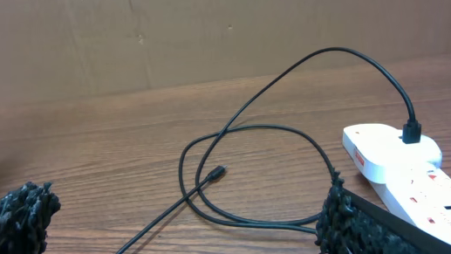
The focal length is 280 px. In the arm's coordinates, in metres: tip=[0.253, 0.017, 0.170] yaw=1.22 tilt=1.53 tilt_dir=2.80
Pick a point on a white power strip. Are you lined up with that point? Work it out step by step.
White power strip: at (424, 198)
Where the gripper would land if it went straight down: below the image
Error right in the image ≈ 0.190 m
Error up in the image ≈ 0.118 m
Image right, in the arm's axes = (cos(yaw), sin(yaw)) = (cos(1.22), sin(1.22)) = (0.344, 0.939)
Image up, in the arm's axes = (-sin(yaw), cos(yaw)) = (-0.939, 0.344)
Move = error right × image right + error up × image up = 0.190 × (0.344, 0.939) + 0.118 × (-0.939, 0.344) = (-0.045, 0.219) m
New position = tip + move = (0.253, 0.017) + (-0.045, 0.219) = (0.208, 0.236) m
Distance to move = √((-0.045)² + 0.219²) = 0.224 m
Lined up (within 0.02 m)? 0.224 ≥ 0.02, so no
